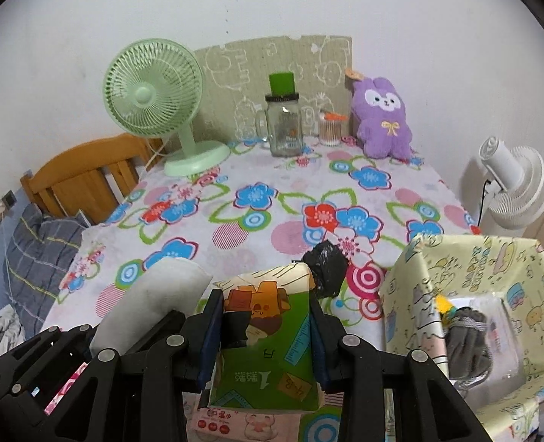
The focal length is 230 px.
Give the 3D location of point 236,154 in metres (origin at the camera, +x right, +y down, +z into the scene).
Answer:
(-0.084, -0.163, 0.552)

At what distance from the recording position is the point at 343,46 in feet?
1.447

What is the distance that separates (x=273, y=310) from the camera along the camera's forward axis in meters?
0.099

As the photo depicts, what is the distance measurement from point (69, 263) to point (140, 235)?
574mm

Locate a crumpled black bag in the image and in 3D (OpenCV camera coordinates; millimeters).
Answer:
(324, 269), at (51, 47, 220)

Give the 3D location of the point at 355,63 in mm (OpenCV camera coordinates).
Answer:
(213, -401, 466)

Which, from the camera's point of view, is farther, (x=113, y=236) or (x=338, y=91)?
(x=338, y=91)

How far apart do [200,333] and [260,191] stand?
33.4 cm

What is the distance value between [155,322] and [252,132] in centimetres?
59.0

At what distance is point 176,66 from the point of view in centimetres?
32.1

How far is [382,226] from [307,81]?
16.60 inches

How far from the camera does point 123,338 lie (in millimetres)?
92

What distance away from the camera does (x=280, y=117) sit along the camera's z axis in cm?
44.7

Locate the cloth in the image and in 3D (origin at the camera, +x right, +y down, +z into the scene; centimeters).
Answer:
(162, 292), at (-6.1, 3.9, 11.5)

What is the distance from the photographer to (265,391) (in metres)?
0.077

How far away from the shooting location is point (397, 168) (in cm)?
43.7

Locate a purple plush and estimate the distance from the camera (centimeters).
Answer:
(383, 118), 43.8 centimeters

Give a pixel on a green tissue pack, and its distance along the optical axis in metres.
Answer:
(264, 342), 0.090 metres

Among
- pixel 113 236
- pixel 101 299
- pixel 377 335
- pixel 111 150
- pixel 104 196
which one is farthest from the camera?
pixel 104 196

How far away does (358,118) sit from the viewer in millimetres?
489

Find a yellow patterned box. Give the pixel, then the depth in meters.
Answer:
[408,292], 0.145 meters

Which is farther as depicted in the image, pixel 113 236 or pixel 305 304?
pixel 113 236
